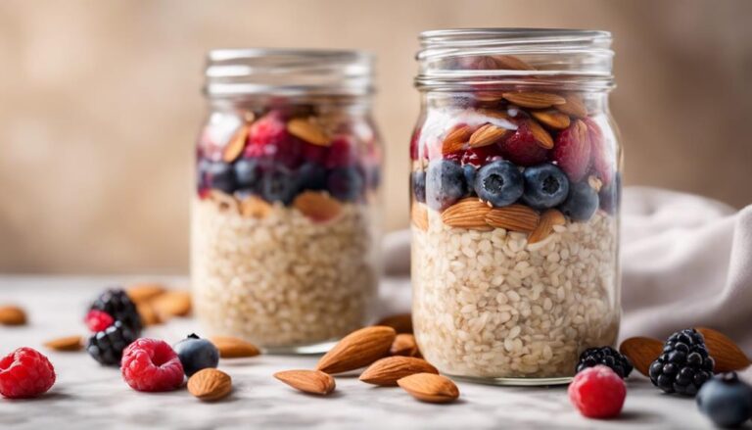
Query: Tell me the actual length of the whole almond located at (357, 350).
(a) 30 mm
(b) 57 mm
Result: (a)
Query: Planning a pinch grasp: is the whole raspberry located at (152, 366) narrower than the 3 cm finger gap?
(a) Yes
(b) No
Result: (a)
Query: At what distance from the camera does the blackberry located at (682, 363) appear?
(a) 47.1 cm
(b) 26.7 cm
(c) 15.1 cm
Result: (a)
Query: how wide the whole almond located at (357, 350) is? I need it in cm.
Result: 1.2 cm
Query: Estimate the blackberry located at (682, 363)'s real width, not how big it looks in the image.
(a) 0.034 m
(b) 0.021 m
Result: (b)
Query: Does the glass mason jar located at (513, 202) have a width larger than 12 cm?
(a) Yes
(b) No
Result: (b)
